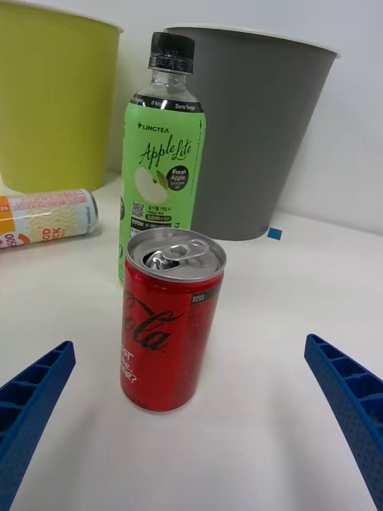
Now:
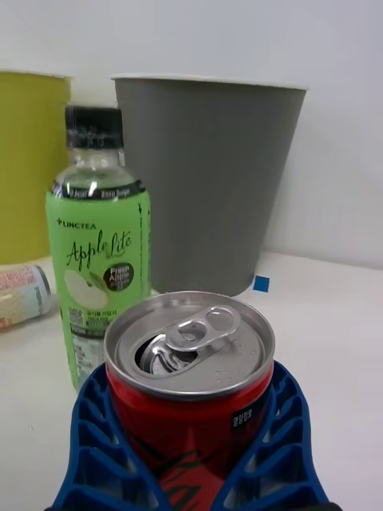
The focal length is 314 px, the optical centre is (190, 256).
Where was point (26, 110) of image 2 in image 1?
[84, 54]
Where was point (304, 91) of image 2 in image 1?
[335, 54]
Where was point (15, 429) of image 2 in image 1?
[77, 303]
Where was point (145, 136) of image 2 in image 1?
[193, 82]
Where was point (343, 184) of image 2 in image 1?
[357, 152]
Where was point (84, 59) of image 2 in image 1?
[132, 15]
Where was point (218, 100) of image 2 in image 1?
[262, 52]
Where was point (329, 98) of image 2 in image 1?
[354, 70]
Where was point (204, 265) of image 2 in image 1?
[230, 205]
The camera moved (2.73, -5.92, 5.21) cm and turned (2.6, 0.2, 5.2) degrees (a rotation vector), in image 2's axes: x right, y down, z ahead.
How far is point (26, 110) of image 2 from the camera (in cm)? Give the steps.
In image 1: (84, 54)
Lens distortion: small
With the camera's turn undone = (84, 54) rotated by (-2.6, -0.2, -5.2) degrees = (69, 83)
Parallax in x = 69 - 26 = 43 px
Pixels from centre = 69 - 190 = -121 px
Depth = (focal length * move right - pixels from centre * move ahead) / parallax = (314 * 2.73 - (-121) * 5.21) / 43 = (857.22 - (-630.41)) / 43 = 1487.63 / 43 = 34.6 cm
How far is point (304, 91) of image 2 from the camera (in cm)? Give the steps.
In image 1: (335, 54)
Lens distortion: small
With the camera's turn undone = (335, 54) rotated by (-2.6, -0.2, -5.2) degrees = (312, 62)
Parallax in y = 62 - 91 = -29 px
Pixels from centre = 62 - 256 = -194 px
Depth = (focal length * move down - pixels from centre * move ahead) / parallax = (314 * (-5.92) - (-194) * 5.21) / (-29) = (-1858.88 - (-1010.74)) / (-29) = -848.14 / (-29) = 29.2 cm
